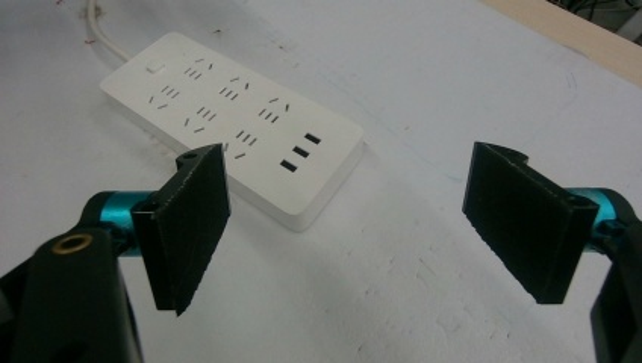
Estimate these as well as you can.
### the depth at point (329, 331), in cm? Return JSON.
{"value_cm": 20.1}

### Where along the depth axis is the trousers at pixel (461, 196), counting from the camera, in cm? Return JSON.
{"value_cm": null}

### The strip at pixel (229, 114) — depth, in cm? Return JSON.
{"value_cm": 25.3}

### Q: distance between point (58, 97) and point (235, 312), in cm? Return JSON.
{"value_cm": 27.3}

